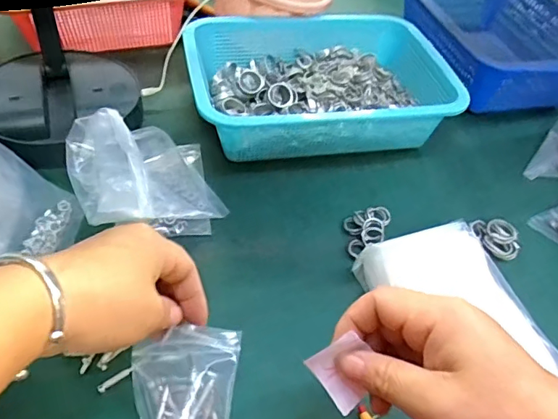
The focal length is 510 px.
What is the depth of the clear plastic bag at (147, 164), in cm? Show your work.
Opposite edges: (78, 200), (222, 201)
Real span ≈ 12.7 cm
Span in the image = √((222 - 78)² + (201 - 200)²) = 144 px
Depth = focal length · real span / span in the image = 510 · 12.7 / 144 = 45.0 cm
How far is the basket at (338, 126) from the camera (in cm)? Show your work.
Opposite edges: (195, 107), (466, 88)
Real span ≈ 29.5 cm
Span in the image = √((466 - 195)² + (107 - 88)²) = 272 px
Depth = focal length · real span / span in the image = 510 · 29.5 / 272 = 55.3 cm
